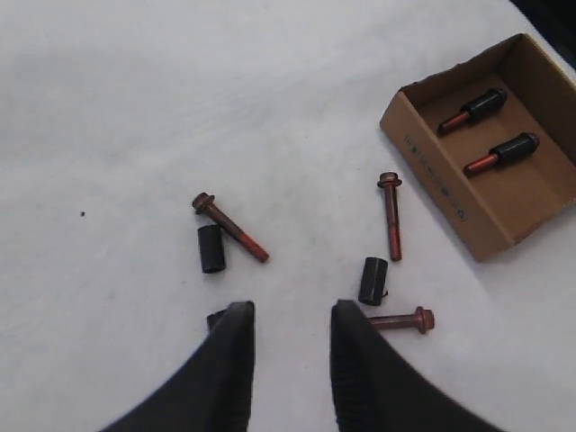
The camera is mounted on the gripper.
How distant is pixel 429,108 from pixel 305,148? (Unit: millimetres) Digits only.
122
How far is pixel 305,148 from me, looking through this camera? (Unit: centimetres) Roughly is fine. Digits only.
38
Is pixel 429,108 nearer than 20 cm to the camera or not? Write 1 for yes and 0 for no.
0
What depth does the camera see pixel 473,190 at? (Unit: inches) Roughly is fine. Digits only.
13
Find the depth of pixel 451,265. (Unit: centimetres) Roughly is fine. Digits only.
35
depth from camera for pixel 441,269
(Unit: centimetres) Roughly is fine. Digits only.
35
